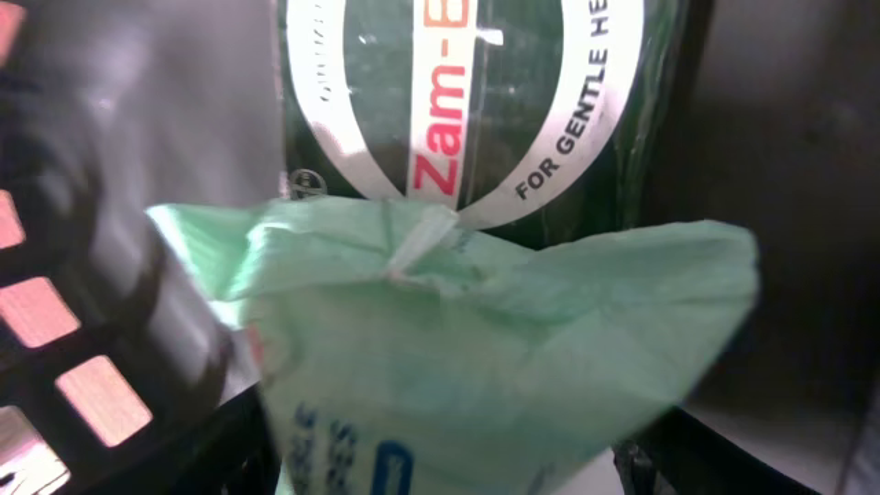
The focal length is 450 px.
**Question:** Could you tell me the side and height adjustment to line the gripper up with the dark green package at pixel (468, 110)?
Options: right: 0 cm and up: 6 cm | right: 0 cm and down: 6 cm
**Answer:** right: 0 cm and up: 6 cm

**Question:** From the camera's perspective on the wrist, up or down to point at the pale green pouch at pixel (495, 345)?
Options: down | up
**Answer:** up

